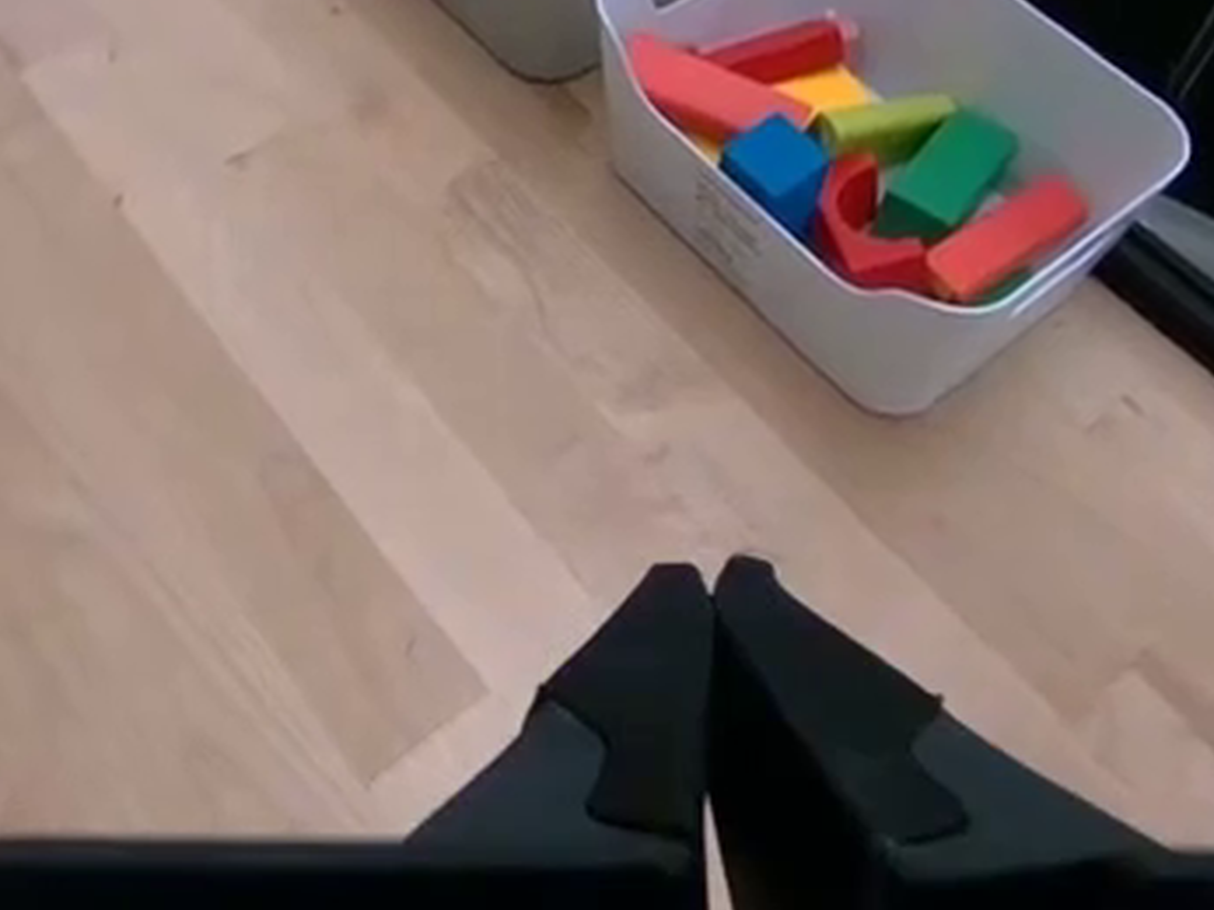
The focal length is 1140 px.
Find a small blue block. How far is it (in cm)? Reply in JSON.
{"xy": [774, 155], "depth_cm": 40.9}
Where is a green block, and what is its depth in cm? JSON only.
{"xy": [935, 190], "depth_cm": 44.5}
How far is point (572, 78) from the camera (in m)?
0.51
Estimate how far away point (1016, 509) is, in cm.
41.4
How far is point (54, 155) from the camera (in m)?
0.47
